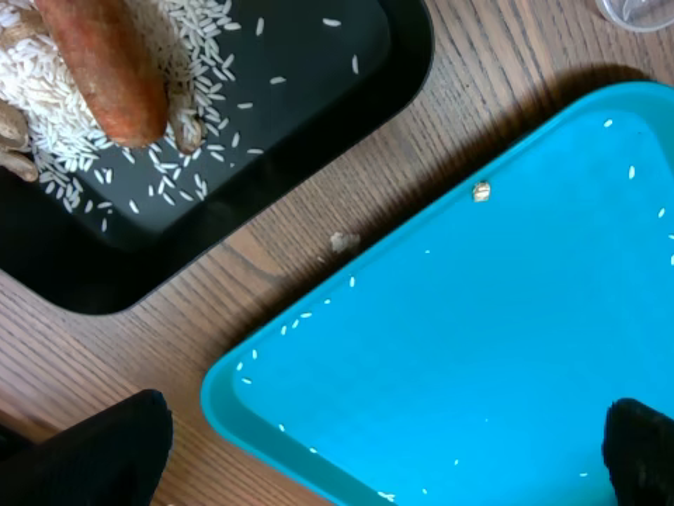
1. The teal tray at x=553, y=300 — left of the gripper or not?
no
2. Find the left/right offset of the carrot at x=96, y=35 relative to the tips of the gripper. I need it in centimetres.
9.6 centimeters left
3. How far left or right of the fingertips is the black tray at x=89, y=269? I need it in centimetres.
13.5 centimeters left
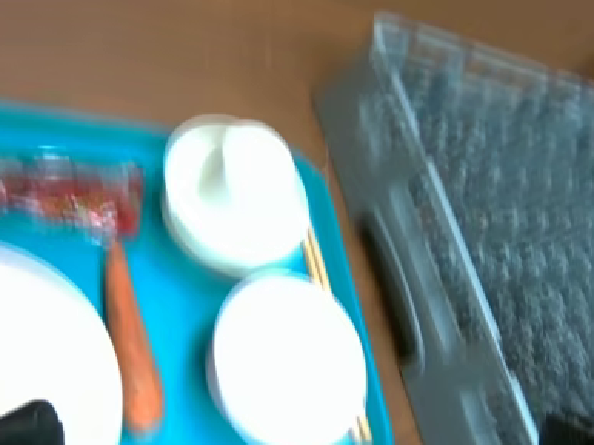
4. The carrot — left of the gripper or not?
yes
